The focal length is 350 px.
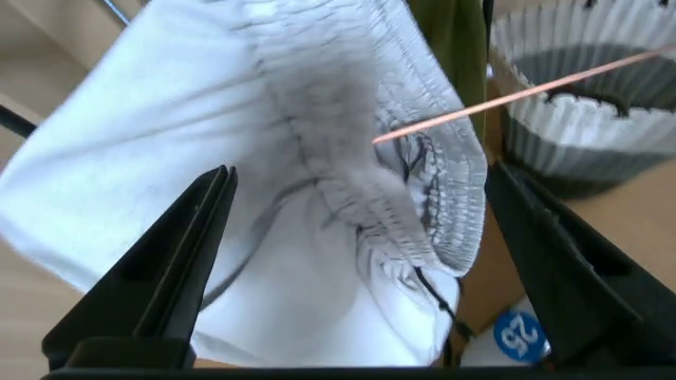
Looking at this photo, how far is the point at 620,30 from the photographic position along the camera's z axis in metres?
0.85

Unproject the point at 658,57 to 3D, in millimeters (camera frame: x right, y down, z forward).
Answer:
(793, -320, 833)

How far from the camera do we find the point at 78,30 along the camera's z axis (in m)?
0.56

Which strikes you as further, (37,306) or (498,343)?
(37,306)

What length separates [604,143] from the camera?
0.77 meters

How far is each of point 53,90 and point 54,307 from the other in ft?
2.39

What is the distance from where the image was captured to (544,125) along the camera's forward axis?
2.651 feet

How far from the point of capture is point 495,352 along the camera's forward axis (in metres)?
0.74

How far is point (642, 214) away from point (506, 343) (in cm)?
62.9

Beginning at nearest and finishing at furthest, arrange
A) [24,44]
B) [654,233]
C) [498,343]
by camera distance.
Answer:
1. [24,44]
2. [498,343]
3. [654,233]

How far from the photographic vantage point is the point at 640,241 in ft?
3.14

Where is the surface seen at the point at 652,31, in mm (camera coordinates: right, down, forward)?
(754, -373, 809)

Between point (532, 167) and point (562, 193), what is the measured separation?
0.455 ft

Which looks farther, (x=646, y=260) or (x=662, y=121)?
(x=646, y=260)

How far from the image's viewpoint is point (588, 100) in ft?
2.30

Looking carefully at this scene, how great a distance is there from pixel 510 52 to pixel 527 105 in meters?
0.24

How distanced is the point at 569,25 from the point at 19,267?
1489 mm

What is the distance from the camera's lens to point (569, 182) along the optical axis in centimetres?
94.8

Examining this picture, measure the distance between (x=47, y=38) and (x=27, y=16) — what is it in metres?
0.04

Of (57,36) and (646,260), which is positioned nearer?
(57,36)

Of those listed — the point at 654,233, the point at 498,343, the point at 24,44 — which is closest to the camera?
the point at 24,44

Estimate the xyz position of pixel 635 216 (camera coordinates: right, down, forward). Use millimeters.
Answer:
(875, 82, 985)

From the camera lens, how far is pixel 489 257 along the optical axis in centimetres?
105.3
